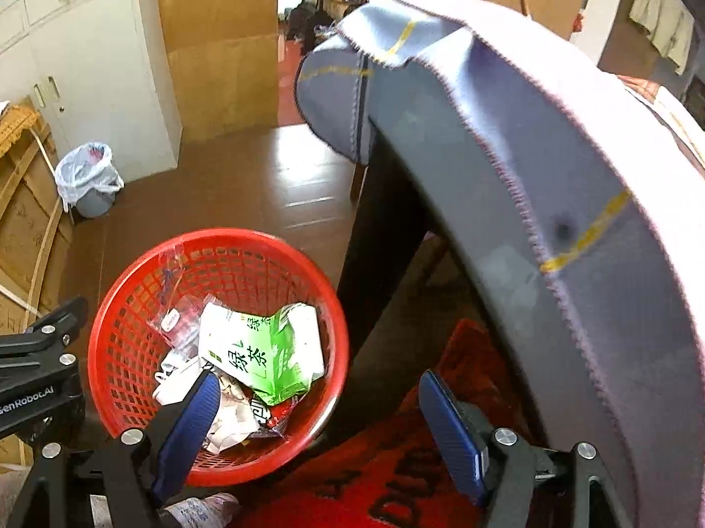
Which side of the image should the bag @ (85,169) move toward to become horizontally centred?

right

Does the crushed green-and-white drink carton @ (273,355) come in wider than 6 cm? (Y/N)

Y

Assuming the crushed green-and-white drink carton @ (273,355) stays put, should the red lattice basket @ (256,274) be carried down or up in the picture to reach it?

down

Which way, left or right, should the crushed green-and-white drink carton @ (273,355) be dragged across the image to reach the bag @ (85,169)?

left

